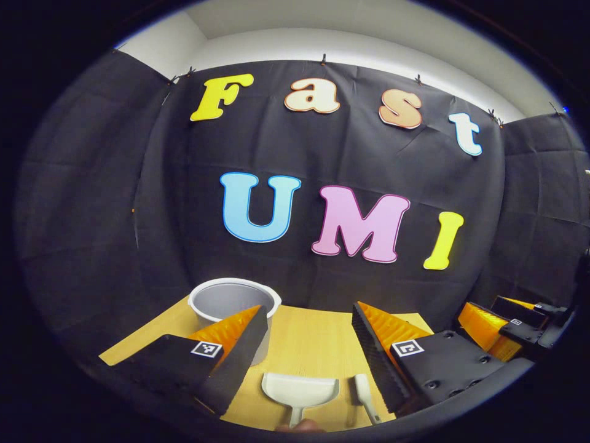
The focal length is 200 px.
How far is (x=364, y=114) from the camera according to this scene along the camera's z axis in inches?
21.29

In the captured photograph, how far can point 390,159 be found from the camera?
56.5cm

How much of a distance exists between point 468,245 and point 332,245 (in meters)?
0.575

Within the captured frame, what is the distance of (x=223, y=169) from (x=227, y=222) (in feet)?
0.696

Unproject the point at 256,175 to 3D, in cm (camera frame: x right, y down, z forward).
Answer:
(-12.9, -17.5, 62.7)

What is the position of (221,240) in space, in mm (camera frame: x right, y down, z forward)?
(-272, 79, 687)

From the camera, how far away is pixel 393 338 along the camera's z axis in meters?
0.075

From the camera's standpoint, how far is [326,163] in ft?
1.958

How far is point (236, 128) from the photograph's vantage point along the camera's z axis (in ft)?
2.001

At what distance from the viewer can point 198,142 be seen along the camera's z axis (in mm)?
633

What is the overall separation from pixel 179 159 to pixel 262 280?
63.7 centimetres

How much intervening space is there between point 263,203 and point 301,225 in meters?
0.150

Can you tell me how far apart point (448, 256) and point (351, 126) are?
659 millimetres

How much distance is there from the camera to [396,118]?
1.711 ft

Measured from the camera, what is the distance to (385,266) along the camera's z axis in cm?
62.8

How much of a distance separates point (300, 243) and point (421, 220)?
1.431 ft

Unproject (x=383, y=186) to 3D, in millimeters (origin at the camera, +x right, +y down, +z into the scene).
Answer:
(286, -133, 583)

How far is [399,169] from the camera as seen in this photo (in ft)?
1.860
